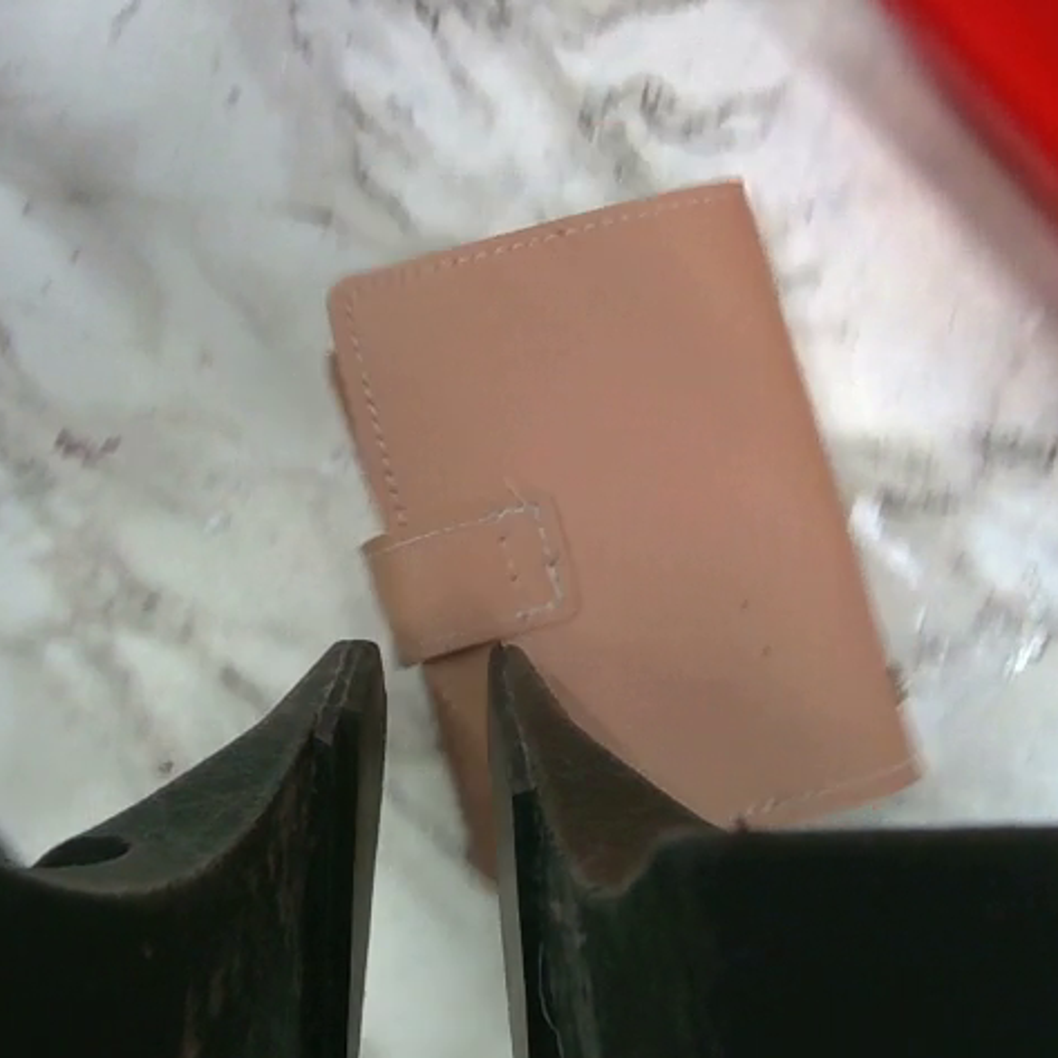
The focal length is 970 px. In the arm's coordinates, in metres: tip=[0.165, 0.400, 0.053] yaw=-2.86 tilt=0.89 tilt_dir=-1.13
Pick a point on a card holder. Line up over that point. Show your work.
Card holder: at (569, 381)
Spot straight below the gripper: (448, 657)
Offset right in the picture ≈ 0.020 m
Offset up in the picture ≈ 0.045 m
Picture right, in the arm's axes = (cos(yaw), sin(yaw)) = (cos(-2.86), sin(-2.86)) = (-0.961, -0.278)
Picture up, in the arm's axes = (-sin(yaw), cos(yaw)) = (0.278, -0.961)
Move = offset right × picture right + offset up × picture up = 0.020 × (-0.961, -0.278) + 0.045 × (0.278, -0.961) = (-0.007, -0.049) m
Target = tip + move = (0.165, 0.400) + (-0.007, -0.049) = (0.158, 0.351) m
Length of the move = √((-0.007)² + (-0.049)²) = 0.049 m
Lined up to begin with (within 0.02 m)? 0.049 ≥ 0.02, so no
